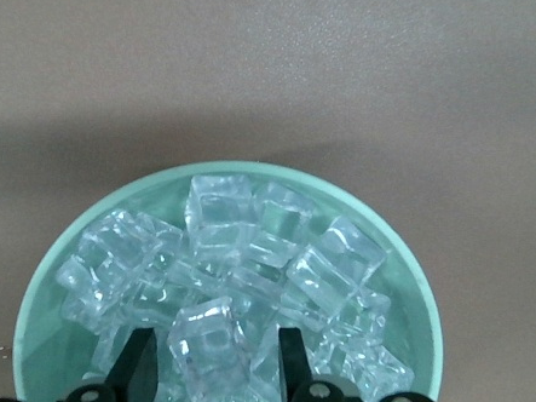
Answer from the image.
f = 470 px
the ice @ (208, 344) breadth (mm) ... 24
